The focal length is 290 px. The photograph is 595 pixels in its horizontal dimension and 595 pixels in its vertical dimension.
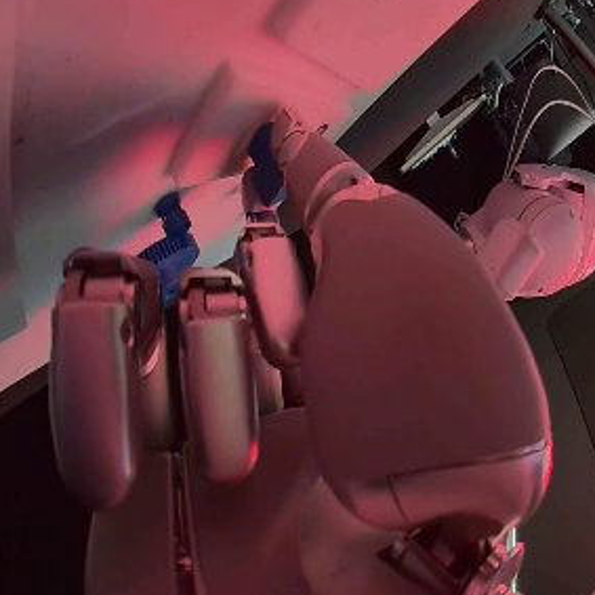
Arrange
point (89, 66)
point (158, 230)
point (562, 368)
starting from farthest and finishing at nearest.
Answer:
1. point (562, 368)
2. point (158, 230)
3. point (89, 66)

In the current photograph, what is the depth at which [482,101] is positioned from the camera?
109.3 centimetres

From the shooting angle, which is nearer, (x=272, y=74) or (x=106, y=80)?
(x=106, y=80)

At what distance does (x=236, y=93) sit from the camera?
87 millimetres

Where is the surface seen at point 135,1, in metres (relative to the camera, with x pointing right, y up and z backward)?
(-0.039, 0.051, -0.043)

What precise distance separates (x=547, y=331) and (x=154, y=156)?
259.2 centimetres

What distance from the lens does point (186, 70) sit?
71mm

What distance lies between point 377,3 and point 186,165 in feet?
0.306

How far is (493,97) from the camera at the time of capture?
36.92 inches

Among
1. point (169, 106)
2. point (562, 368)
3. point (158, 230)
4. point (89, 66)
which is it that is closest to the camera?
point (89, 66)

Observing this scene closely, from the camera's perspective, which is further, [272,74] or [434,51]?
[434,51]

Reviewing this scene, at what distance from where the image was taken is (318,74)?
11.6cm

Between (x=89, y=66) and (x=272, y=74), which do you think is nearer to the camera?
(x=89, y=66)

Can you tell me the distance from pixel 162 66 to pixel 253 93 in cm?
3.8

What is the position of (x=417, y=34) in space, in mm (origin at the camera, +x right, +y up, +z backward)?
(69, 122, -124)

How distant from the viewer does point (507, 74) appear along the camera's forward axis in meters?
0.791

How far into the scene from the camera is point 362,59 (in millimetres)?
116

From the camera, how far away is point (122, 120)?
71mm

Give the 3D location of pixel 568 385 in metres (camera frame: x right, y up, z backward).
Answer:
(1.717, -0.550, -1.285)

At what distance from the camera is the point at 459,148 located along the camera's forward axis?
1.878m

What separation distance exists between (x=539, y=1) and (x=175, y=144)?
1.688 ft

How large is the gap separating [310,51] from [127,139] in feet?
0.231

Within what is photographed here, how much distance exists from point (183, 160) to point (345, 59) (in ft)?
0.262
